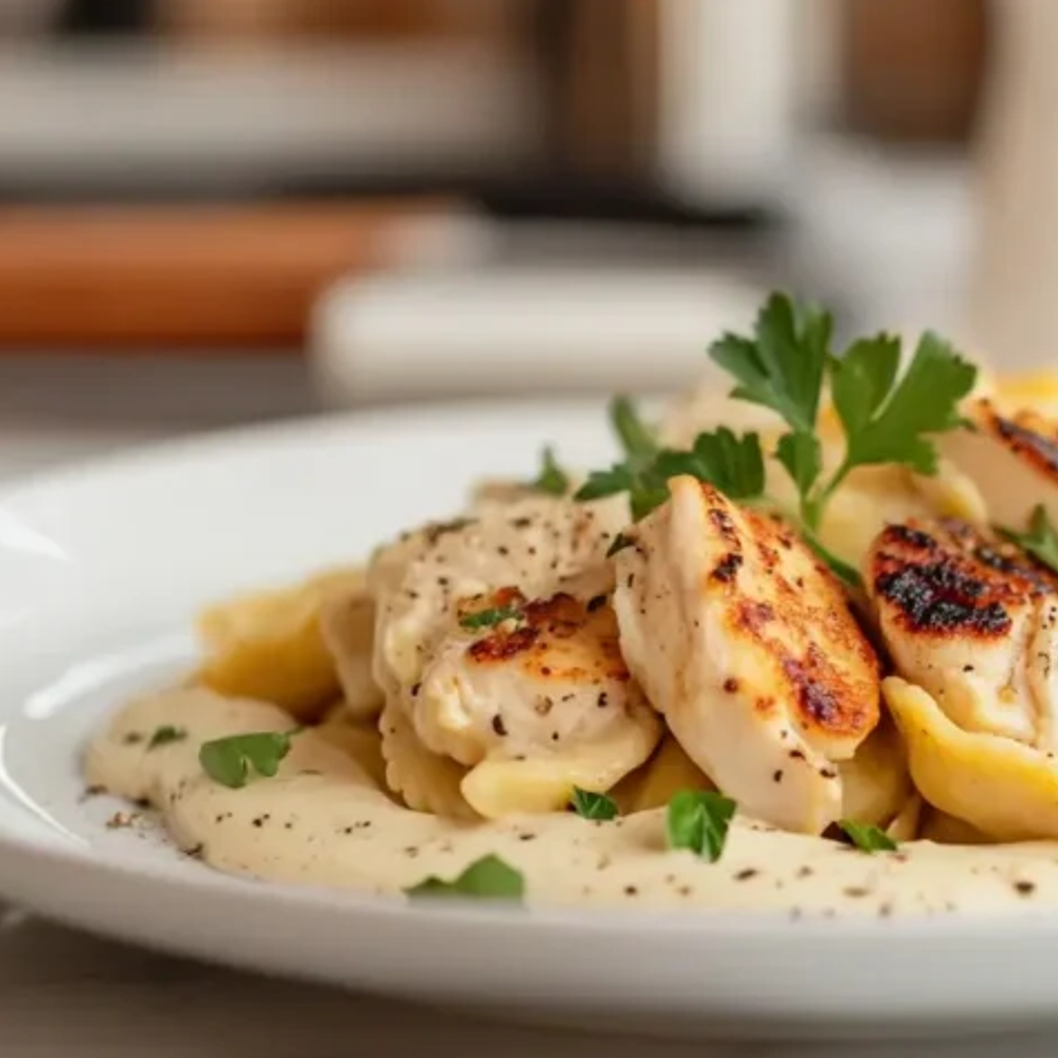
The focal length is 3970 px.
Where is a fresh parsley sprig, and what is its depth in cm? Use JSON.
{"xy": [800, 393], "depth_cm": 58.0}
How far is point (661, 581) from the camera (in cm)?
52.8
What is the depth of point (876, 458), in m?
0.575
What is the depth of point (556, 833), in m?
0.509
